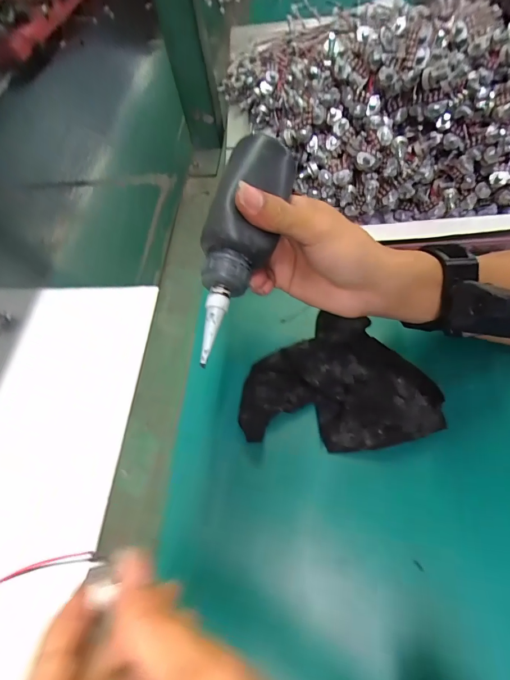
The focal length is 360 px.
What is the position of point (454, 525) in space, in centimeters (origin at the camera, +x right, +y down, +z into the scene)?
(20.2, 18.8, 37.0)

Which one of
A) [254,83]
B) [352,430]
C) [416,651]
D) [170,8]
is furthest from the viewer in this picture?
[254,83]

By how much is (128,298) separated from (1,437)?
18.2 centimetres

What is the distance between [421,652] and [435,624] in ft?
0.087

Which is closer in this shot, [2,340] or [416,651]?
[416,651]

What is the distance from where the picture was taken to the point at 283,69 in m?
0.502

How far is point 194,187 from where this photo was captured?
1.557ft

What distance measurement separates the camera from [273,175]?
9.42 inches

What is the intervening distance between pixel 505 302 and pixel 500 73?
0.265 metres

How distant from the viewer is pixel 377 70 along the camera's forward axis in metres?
0.334

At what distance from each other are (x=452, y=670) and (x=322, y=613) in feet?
0.374

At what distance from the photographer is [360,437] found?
294mm

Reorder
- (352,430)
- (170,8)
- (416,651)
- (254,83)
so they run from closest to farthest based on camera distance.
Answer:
(352,430) < (416,651) < (170,8) < (254,83)

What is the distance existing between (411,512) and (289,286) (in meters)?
0.278

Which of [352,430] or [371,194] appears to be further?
[371,194]

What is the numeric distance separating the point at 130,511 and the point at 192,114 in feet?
1.504

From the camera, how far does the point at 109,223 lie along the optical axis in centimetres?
54.3

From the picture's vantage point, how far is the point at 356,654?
331 millimetres

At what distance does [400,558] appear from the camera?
37.0 centimetres

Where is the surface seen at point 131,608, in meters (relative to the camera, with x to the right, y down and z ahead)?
(-0.048, 0.105, 0.142)

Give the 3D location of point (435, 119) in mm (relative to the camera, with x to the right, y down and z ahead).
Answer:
(170, -208, 344)

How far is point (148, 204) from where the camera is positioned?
0.519m

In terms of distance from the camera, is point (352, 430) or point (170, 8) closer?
point (352, 430)
